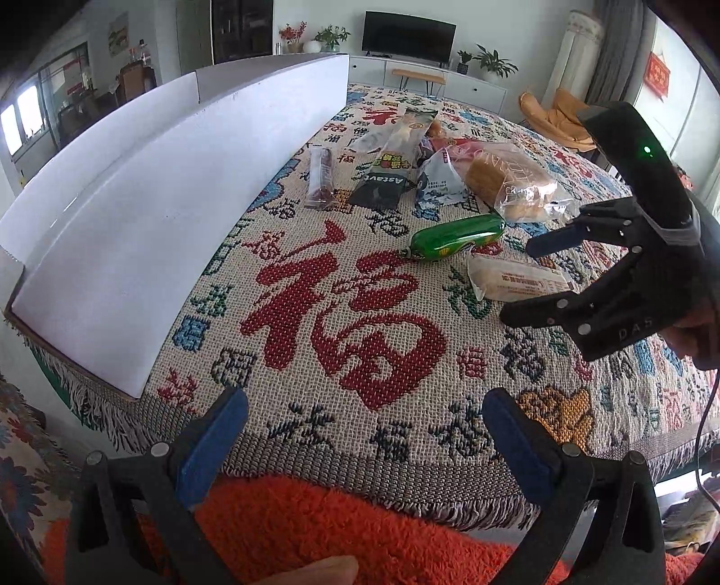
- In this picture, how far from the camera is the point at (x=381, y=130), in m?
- 0.277 meters
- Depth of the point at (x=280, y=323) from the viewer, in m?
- 0.154 meters
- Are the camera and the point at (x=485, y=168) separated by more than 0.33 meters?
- No
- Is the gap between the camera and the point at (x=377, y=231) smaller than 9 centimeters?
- No
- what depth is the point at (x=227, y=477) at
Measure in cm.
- 10.4 centimeters
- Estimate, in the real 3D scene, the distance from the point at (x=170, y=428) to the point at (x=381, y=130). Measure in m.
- 0.343 meters
